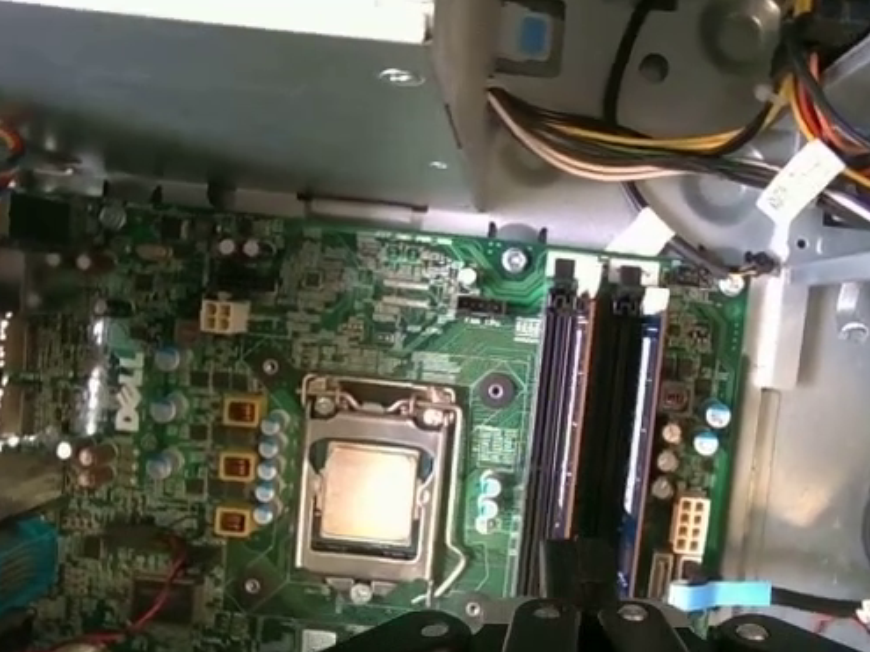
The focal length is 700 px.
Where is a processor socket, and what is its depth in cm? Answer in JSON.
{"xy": [380, 463], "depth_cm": 22.7}
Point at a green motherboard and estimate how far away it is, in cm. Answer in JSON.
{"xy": [290, 405], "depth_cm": 23.0}
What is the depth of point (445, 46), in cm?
9.9
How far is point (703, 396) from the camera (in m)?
0.232
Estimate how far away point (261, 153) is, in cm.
17.0
